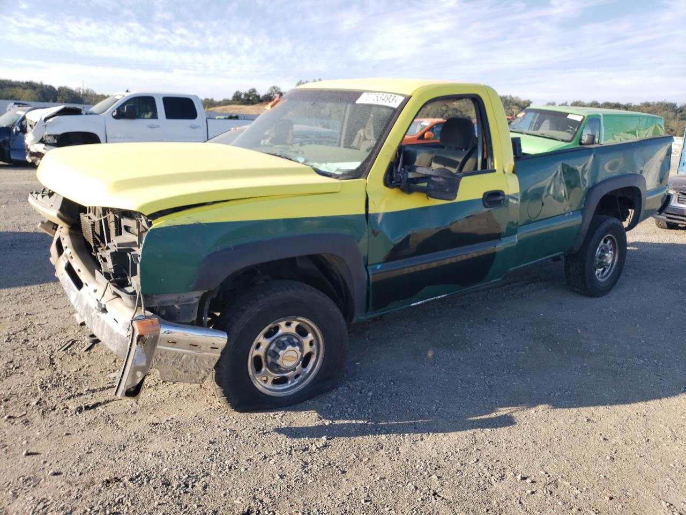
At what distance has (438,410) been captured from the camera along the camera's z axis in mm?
3668

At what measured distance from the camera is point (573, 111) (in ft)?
34.1

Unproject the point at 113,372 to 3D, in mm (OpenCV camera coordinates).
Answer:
(-1521, 761, 3846)

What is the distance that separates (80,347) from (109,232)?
120 cm

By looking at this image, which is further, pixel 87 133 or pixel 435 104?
pixel 87 133

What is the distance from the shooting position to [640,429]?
360 cm

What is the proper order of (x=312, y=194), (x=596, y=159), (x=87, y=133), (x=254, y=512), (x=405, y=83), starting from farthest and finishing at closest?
1. (x=87, y=133)
2. (x=596, y=159)
3. (x=405, y=83)
4. (x=312, y=194)
5. (x=254, y=512)

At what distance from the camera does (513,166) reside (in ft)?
14.9

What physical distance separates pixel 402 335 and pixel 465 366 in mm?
647

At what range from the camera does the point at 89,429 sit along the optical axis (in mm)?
3229

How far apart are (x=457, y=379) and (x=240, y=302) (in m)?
1.71

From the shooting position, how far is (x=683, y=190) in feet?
30.8

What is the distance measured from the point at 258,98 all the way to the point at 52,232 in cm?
3932

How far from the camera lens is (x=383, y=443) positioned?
3277mm

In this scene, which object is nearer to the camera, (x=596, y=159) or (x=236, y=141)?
(x=236, y=141)

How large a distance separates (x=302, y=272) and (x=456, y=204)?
1.23 meters

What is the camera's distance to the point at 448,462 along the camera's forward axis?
3141 millimetres

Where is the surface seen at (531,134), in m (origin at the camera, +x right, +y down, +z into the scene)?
(3.46, -2.26, 10.67)

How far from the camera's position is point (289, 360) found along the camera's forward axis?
137 inches

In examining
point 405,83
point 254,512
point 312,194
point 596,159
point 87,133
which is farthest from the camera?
point 87,133

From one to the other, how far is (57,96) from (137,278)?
46813 millimetres

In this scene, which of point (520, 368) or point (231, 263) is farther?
point (520, 368)

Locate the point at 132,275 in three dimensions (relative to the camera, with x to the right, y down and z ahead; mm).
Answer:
(-1122, 96, 3090)
